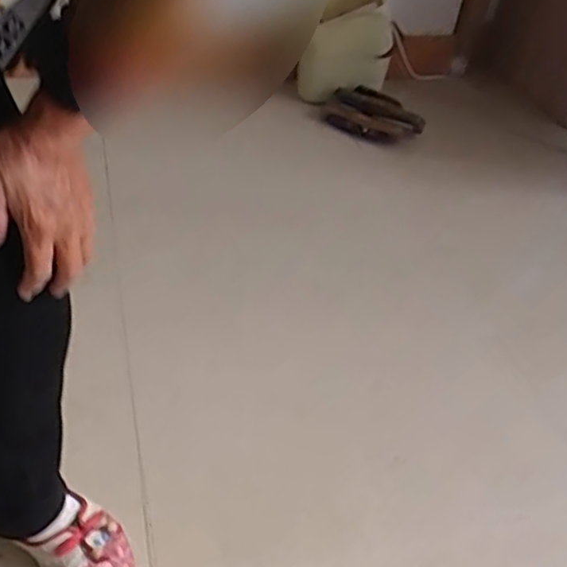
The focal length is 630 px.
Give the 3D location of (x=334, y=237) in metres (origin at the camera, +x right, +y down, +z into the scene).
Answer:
(0.116, -0.105, 1.446)

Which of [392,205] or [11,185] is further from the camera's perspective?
[392,205]

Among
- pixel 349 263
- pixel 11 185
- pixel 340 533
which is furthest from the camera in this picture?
pixel 349 263

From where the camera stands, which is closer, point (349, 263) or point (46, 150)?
point (46, 150)

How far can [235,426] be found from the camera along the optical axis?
0.992m

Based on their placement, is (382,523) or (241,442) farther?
(241,442)

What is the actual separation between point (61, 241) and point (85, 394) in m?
0.448

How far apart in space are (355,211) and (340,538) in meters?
0.840

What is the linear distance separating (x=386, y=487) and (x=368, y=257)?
640mm

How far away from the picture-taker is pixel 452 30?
1.765 m

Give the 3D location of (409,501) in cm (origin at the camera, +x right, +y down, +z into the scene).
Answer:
(16.4, 28.2, 81.8)

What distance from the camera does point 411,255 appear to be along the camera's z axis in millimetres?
1335

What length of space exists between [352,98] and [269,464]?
95.5 centimetres

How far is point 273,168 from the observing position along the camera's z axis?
1.637 m

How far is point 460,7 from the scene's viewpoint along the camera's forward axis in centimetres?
170.0

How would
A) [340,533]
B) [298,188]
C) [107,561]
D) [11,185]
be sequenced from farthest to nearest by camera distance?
[298,188] → [340,533] → [107,561] → [11,185]

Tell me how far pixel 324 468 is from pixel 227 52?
1245 millimetres

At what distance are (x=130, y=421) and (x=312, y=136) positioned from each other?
3.226 ft

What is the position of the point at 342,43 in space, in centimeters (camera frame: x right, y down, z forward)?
(14.6, -59.5, 158.2)

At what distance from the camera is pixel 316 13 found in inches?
64.03

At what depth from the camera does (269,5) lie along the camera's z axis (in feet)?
5.639

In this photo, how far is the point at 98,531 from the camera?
0.672 meters

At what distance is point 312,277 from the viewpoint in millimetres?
1378
